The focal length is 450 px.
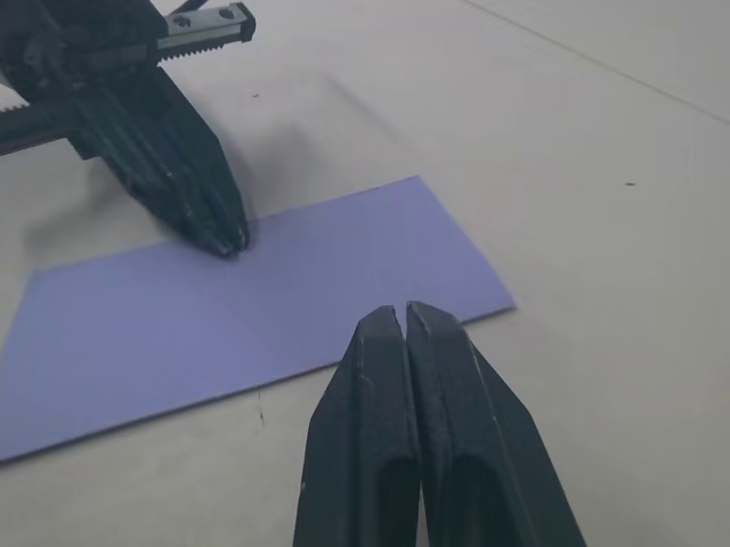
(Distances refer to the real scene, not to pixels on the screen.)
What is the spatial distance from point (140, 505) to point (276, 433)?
33 mm

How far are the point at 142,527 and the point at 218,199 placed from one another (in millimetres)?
93

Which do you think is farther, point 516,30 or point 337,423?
point 516,30

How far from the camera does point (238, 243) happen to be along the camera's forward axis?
0.146 metres

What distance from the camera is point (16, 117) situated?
0.462 feet

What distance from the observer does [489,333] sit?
119mm

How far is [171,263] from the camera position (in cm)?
14.6

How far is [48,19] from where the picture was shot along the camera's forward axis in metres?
0.125

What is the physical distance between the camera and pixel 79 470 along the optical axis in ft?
0.340

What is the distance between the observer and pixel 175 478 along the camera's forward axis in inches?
3.98

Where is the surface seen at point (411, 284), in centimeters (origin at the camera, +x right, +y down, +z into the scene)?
(1.4, 0.4, 13.3)

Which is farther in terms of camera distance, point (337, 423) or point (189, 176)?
point (189, 176)

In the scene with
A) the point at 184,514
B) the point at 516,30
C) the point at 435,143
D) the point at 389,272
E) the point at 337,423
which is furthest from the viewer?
the point at 516,30

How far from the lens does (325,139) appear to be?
0.195m

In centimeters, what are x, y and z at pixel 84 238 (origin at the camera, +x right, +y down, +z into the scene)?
(-10.1, -1.1, 15.8)

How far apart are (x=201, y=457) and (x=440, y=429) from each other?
6.7 centimetres

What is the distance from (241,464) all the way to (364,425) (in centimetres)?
5.4

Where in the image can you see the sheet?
(286, 296)
